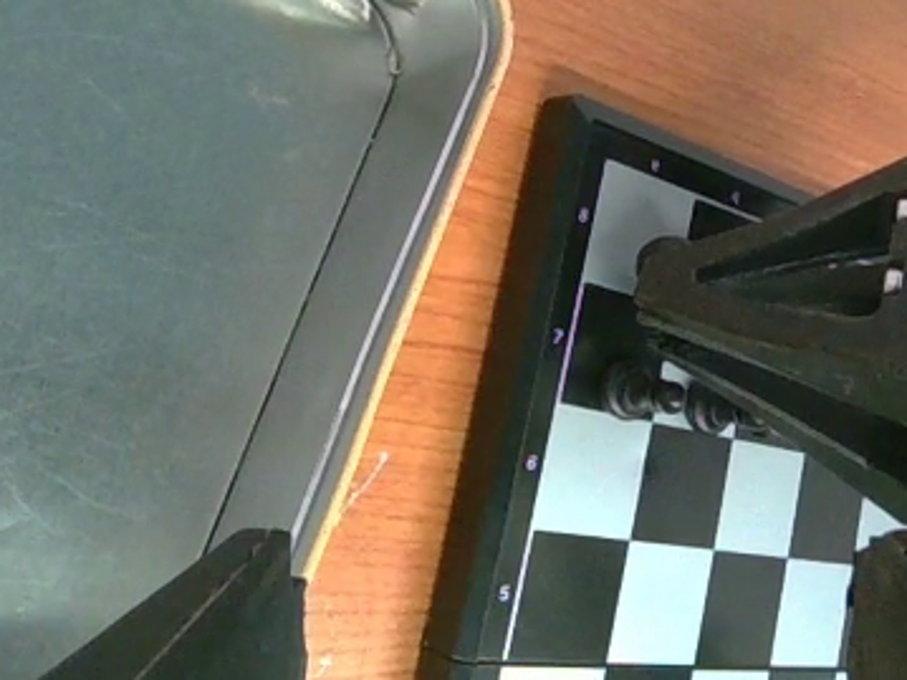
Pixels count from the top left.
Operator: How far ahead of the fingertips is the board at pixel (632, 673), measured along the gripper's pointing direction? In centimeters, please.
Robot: 11.7
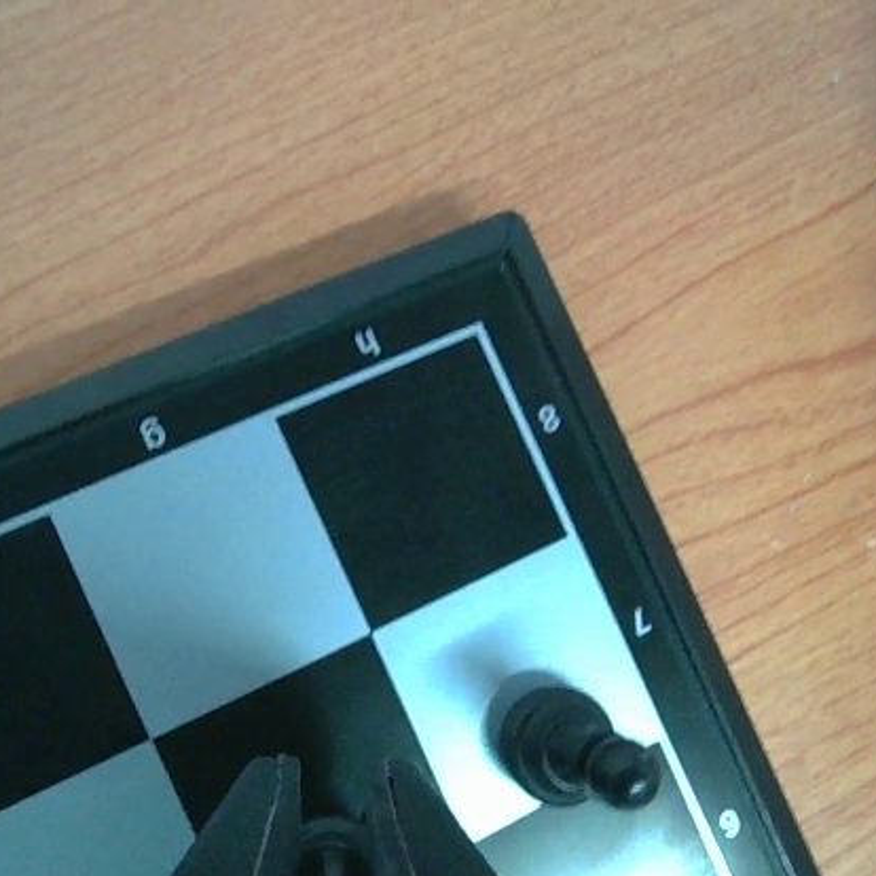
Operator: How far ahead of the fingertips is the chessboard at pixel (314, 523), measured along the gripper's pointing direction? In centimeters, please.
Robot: 2.8
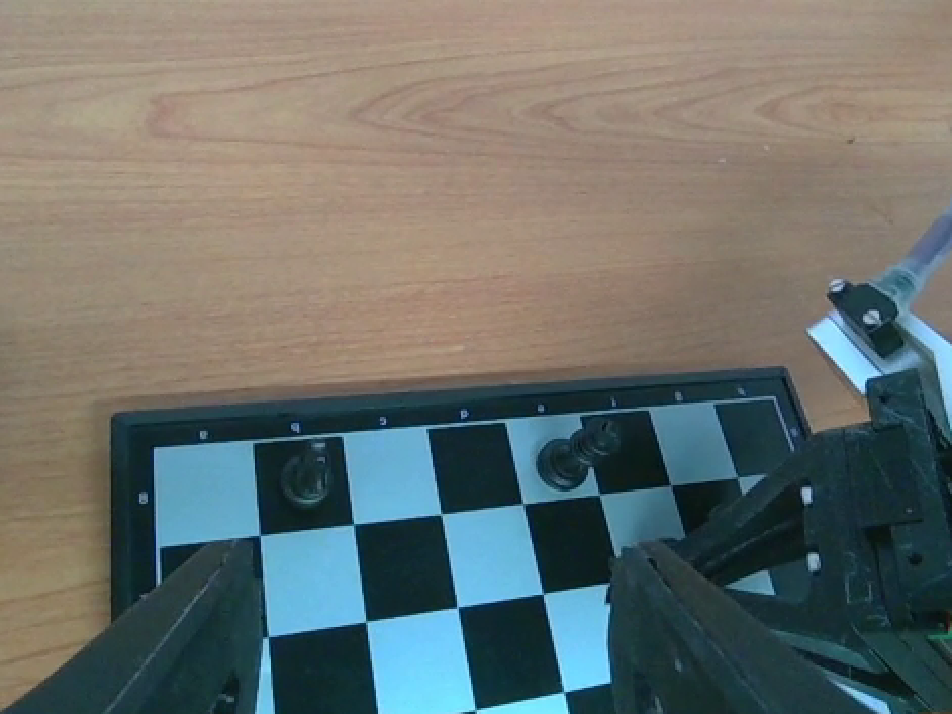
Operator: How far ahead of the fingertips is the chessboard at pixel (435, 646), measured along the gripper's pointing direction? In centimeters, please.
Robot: 11.6
